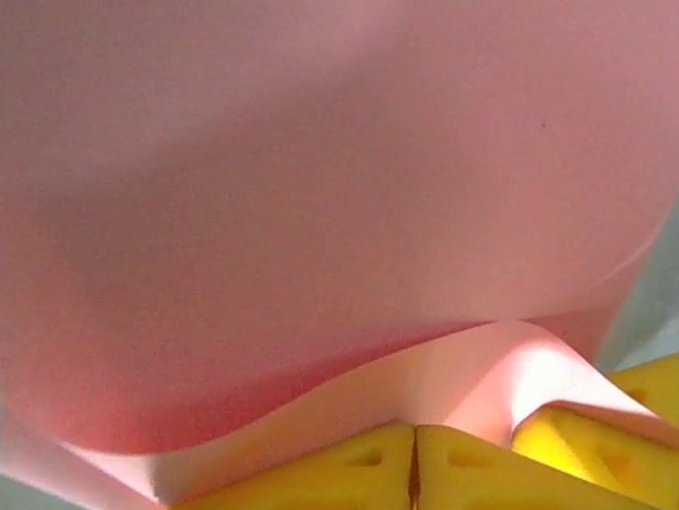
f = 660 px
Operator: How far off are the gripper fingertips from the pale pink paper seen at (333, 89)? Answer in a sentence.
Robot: The pale pink paper seen at (333, 89) lies roughly 57 millimeters from the fingertips.
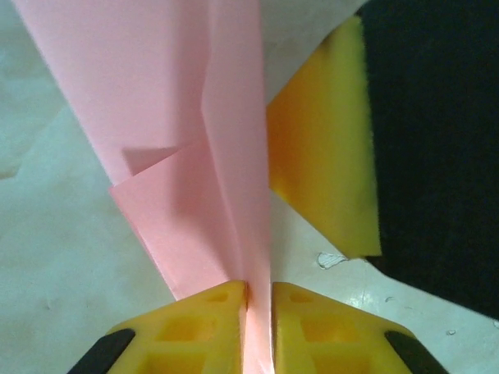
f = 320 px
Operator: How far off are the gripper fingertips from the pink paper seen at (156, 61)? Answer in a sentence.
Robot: The pink paper seen at (156, 61) lies roughly 81 millimeters from the fingertips.
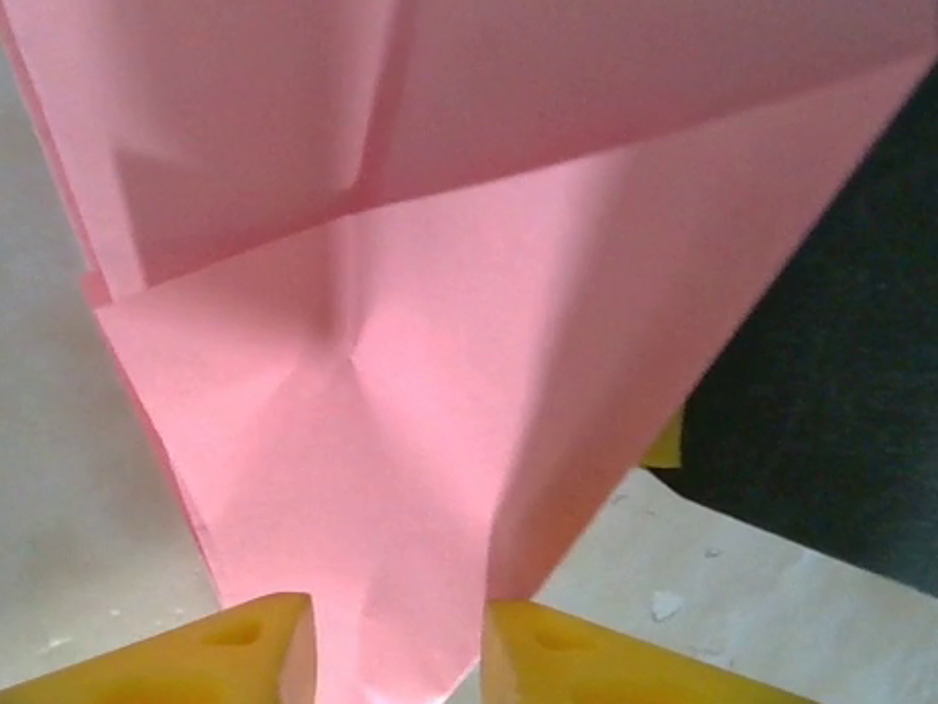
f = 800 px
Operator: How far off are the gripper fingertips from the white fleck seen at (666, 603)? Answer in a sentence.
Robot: The white fleck seen at (666, 603) lies roughly 92 millimeters from the fingertips.
